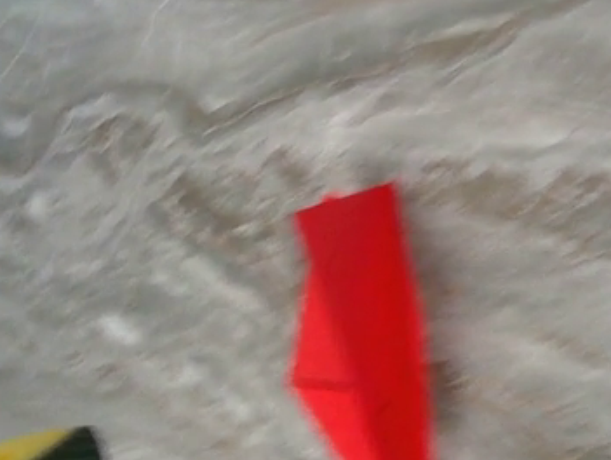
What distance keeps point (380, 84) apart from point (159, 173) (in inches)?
5.83

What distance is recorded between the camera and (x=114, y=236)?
1.428 feet

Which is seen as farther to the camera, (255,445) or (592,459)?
(255,445)

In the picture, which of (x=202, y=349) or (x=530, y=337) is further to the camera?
(x=202, y=349)

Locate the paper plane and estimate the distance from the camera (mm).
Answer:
(366, 372), 324 mm

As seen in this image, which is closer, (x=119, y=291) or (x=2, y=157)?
(x=119, y=291)

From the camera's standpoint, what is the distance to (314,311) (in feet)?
1.180

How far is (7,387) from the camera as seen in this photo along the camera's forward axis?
0.440 meters

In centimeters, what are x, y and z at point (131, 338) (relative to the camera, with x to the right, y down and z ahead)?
(-9.7, 6.1, 40.9)

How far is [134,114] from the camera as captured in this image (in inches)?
17.84

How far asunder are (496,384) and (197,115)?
24.2 cm

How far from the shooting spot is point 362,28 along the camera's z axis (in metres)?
0.394

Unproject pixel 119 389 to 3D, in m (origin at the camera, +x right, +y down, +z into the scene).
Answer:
(-0.103, 0.089, 0.404)

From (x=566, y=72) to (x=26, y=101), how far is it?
366 millimetres

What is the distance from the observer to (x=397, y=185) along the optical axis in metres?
0.360

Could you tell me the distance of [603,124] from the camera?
31.9 centimetres

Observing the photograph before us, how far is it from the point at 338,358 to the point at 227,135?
0.155 metres

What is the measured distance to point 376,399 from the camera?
0.320 m
